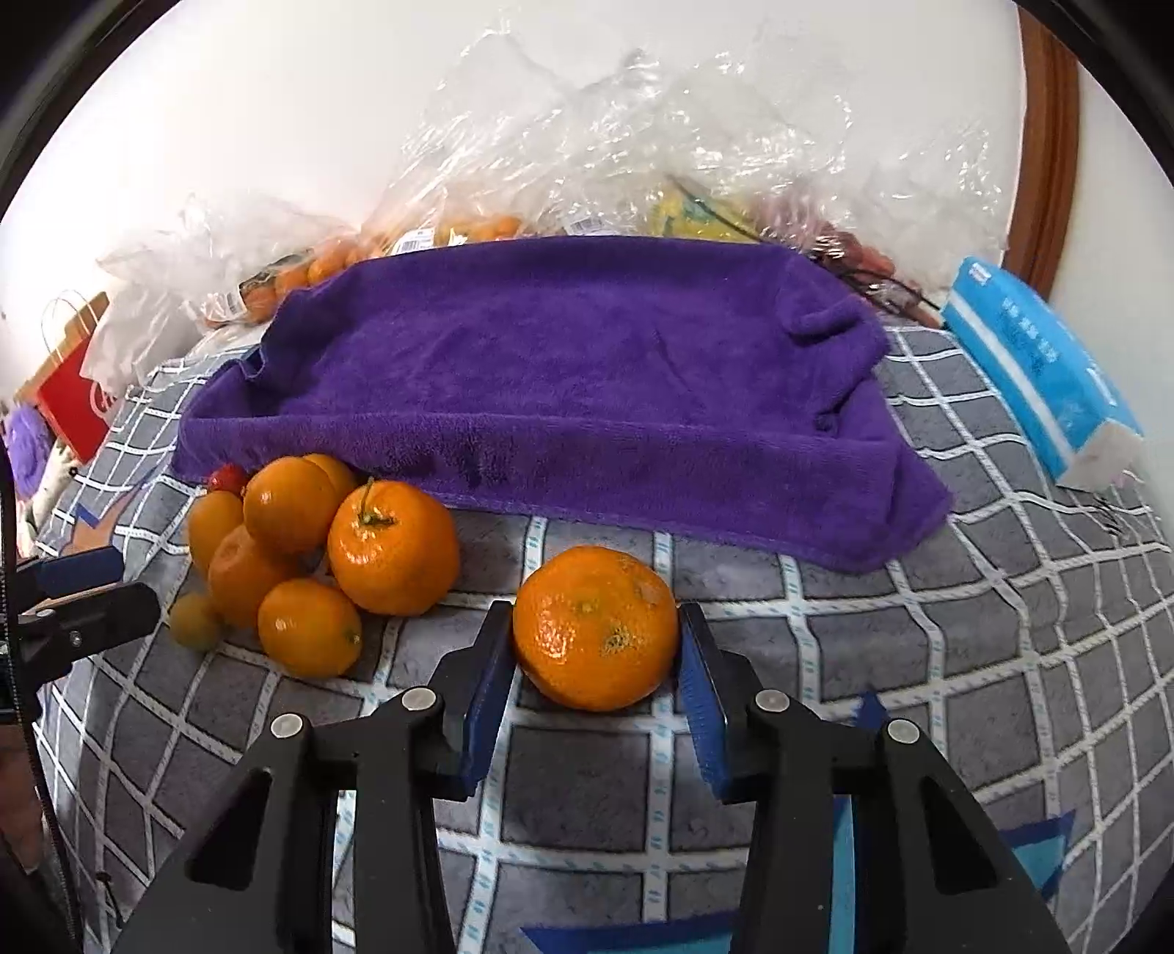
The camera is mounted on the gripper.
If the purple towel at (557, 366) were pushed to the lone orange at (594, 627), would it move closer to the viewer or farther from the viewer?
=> closer
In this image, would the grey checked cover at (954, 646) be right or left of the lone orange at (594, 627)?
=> right
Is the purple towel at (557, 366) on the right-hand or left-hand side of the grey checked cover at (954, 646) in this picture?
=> left
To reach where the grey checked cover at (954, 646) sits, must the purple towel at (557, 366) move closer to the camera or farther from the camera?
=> closer
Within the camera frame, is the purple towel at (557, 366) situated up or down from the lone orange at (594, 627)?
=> up
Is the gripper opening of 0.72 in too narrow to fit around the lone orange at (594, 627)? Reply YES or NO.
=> YES
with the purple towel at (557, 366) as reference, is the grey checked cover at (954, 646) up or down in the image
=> down
